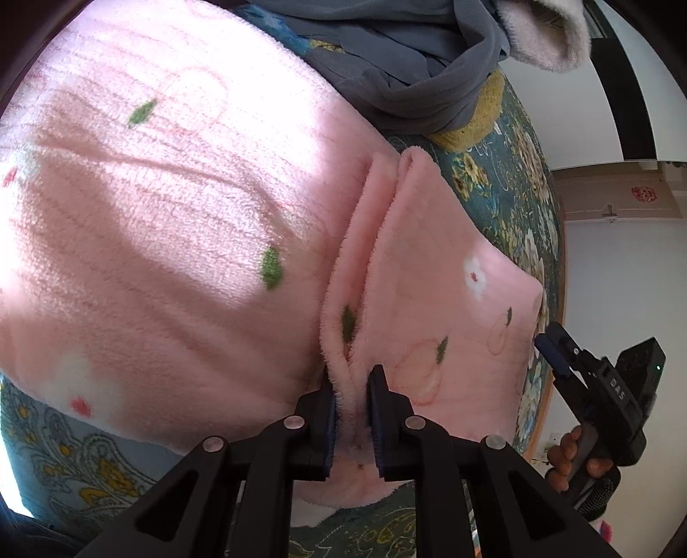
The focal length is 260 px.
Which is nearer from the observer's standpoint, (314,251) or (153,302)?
(153,302)

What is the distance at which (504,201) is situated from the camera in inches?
14.02

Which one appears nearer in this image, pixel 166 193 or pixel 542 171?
pixel 166 193

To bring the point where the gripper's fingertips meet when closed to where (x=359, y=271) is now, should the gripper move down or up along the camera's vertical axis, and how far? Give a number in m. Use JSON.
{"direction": "up", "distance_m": 0.048}

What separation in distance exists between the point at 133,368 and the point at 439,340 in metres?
0.155

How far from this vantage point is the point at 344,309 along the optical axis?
11.5 centimetres

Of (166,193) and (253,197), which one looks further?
(253,197)

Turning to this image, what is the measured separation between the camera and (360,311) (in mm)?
113

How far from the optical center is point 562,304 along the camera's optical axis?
778mm

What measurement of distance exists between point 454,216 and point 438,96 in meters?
0.087

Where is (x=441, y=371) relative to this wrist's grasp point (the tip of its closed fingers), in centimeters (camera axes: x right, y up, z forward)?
(5.9, -1.0, 2.4)

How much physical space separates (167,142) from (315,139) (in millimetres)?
74

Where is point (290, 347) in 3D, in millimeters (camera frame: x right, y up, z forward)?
(-23, -19, 105)

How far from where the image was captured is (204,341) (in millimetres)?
82

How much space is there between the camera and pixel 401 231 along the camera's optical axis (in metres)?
0.121

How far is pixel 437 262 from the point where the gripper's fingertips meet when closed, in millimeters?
80

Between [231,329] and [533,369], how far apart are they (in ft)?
2.026

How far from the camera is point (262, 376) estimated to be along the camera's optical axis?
0.096 meters

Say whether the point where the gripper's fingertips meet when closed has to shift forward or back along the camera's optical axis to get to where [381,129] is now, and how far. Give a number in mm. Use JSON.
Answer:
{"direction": "forward", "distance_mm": 35}

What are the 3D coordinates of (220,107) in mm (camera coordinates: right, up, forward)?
(-58, 89, 86)

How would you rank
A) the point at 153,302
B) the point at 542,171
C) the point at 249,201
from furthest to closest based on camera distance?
the point at 542,171, the point at 249,201, the point at 153,302

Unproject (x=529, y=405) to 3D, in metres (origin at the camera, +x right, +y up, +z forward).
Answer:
(0.431, -0.249, 0.479)

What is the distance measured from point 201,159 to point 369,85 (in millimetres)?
119

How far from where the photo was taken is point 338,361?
0.105 m

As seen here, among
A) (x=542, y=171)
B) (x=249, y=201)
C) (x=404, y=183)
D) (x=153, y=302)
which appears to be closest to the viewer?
(x=153, y=302)

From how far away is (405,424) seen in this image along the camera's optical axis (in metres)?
0.077

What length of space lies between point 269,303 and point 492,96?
33.4 cm
